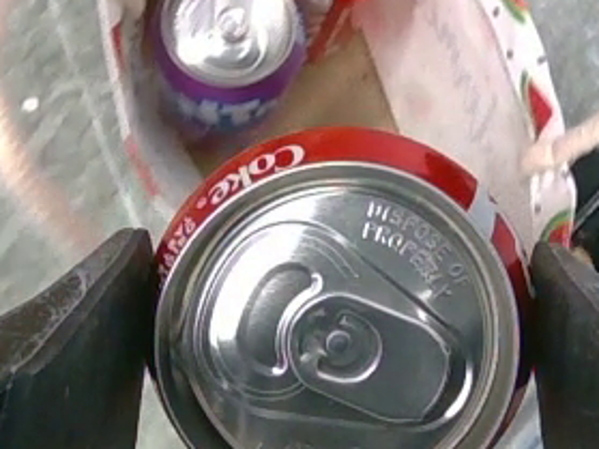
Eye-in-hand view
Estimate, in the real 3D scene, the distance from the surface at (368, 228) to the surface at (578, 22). 0.414 metres
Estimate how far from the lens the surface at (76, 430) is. 0.103 metres
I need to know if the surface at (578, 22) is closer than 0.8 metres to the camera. yep
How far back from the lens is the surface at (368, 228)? 0.126 metres
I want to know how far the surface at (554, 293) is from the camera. 0.125 metres
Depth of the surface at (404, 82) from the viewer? 0.440 metres
